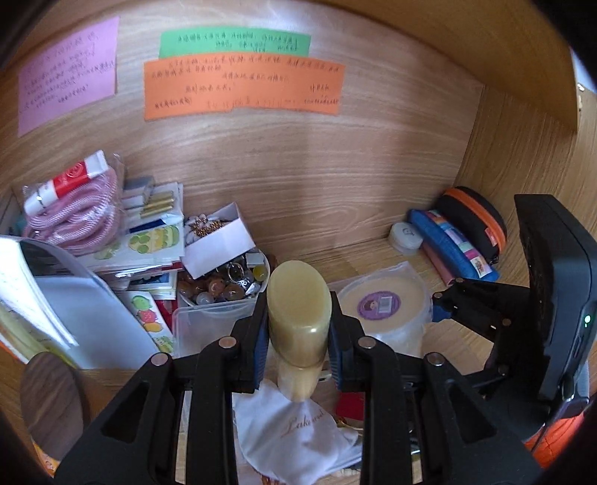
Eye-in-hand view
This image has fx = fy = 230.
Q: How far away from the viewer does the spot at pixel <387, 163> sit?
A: about 0.312 m
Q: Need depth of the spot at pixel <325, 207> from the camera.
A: about 0.320 m
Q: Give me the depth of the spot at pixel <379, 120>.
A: about 0.259 m
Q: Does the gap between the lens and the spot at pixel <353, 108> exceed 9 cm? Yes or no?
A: yes
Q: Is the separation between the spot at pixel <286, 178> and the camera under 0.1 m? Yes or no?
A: no
